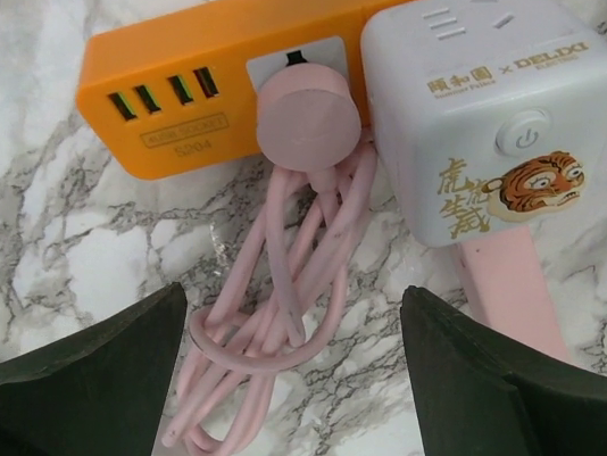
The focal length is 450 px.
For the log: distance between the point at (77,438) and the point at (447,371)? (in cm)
Approx. 7.7 centimetres.
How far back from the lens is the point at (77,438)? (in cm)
Approx. 8.1 centimetres.
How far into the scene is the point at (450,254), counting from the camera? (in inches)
Approx. 8.6 inches.
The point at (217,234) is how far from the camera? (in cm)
Approx. 21.9 centimetres.
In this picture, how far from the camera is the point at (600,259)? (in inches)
Approx. 8.6 inches.
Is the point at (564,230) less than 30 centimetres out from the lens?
Yes.
